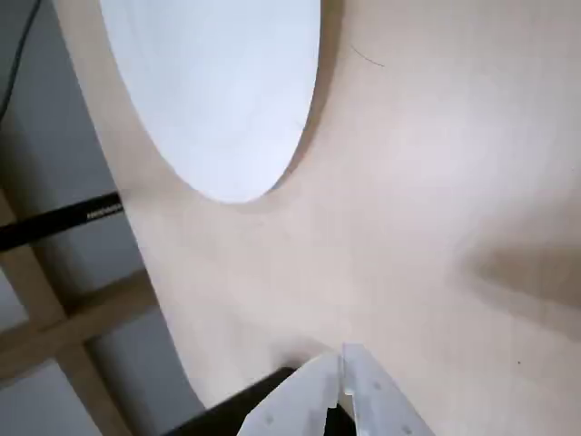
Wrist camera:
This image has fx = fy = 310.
### The spot at pixel [403, 195] vs the spot at pixel [363, 316]: is the first one farther from the camera? (Y/N)
N

### Which is nearer to us in this shot, the spot at pixel [505, 239] or the spot at pixel [128, 26]?
the spot at pixel [505, 239]

### How long would a straight line from the spot at pixel [329, 331] to the spot at pixel [128, 26] be?
21.4 cm

### I want to know how far the spot at pixel [383, 339] is from the camera.
14.8 cm

### I'd like to know the distance between the spot at pixel [403, 195] and the spot at pixel [505, 239].
3.2 cm

### Depth estimate for the spot at pixel [471, 98], please.
8.6 cm

### Is the spot at pixel [329, 331] less than 8 cm out from the lens? (Y/N)
N

